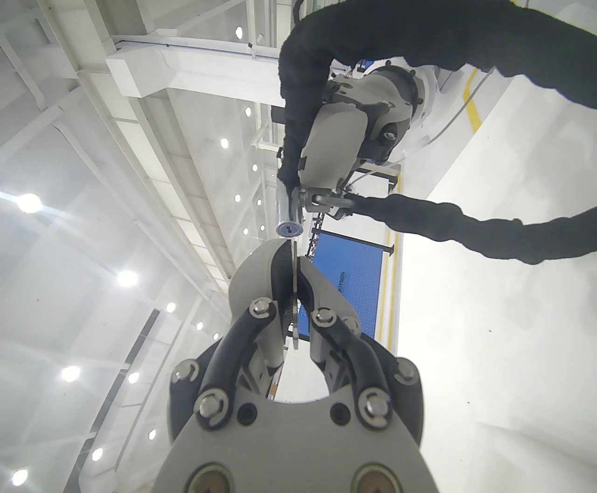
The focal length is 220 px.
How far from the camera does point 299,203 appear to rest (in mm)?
147

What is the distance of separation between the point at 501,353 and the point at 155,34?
5767 millimetres

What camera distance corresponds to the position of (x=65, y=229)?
3.165 metres

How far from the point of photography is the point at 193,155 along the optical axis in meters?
4.590

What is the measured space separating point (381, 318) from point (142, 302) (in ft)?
15.492

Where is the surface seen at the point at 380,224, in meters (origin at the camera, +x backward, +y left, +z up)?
(-3.518, -1.353, 0.506)

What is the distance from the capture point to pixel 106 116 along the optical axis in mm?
3426

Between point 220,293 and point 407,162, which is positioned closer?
point 407,162

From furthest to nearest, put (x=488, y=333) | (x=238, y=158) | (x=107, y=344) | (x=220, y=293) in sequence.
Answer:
1. (x=220, y=293)
2. (x=238, y=158)
3. (x=107, y=344)
4. (x=488, y=333)

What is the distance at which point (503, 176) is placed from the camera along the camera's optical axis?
0.348 meters

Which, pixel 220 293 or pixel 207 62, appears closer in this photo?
pixel 207 62

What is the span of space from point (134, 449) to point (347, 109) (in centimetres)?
716.2

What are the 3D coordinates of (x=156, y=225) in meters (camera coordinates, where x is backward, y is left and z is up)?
(-4.704, 2.995, 0.668)

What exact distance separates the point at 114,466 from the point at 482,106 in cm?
806.6

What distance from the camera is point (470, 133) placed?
187.7 cm

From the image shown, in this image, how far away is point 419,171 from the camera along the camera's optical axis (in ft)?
9.581

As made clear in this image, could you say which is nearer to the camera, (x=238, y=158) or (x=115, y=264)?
(x=115, y=264)

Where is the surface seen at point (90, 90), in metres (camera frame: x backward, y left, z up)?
(-3.114, 3.149, 2.549)

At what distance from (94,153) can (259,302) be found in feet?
16.367

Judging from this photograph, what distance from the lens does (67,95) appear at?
2.934 m

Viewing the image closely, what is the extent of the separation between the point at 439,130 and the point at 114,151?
16.463ft

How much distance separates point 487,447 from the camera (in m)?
0.238

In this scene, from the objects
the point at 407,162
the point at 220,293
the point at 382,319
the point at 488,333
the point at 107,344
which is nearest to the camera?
the point at 488,333
